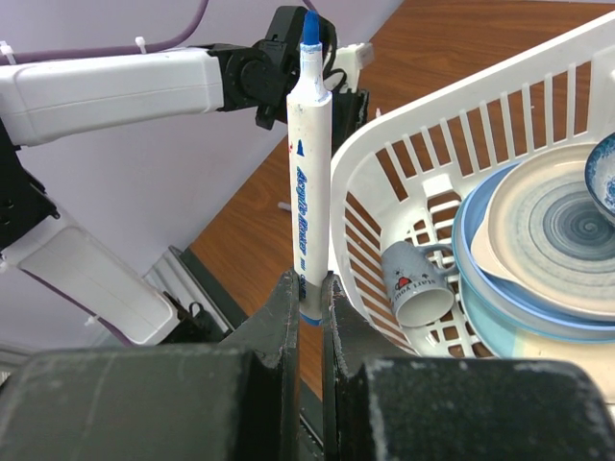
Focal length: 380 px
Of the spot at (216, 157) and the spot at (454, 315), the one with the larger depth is the spot at (216, 157).
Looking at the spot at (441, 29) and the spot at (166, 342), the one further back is the spot at (441, 29).
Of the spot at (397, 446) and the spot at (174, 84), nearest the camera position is the spot at (397, 446).
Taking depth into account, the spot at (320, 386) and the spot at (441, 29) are 0.66 metres apart.
